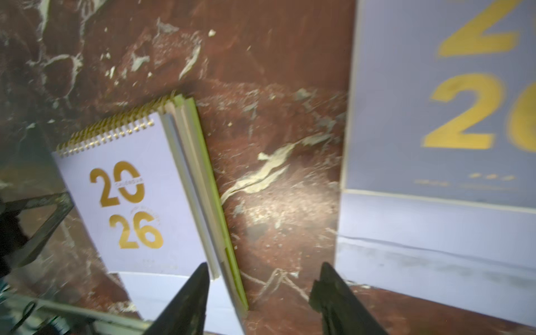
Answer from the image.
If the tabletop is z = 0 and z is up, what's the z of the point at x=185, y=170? 3.5 cm
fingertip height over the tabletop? 7.3 cm
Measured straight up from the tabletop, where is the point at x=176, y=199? 4.1 cm
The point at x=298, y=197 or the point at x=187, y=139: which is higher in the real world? the point at x=187, y=139
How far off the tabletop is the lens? 14.7 cm
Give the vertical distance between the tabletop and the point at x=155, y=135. 4.2 cm
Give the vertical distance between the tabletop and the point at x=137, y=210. 4.1 cm
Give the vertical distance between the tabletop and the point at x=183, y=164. 3.5 cm
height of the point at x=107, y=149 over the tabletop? 4.2 cm
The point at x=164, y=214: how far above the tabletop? 4.0 cm
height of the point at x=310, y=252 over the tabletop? 0.0 cm
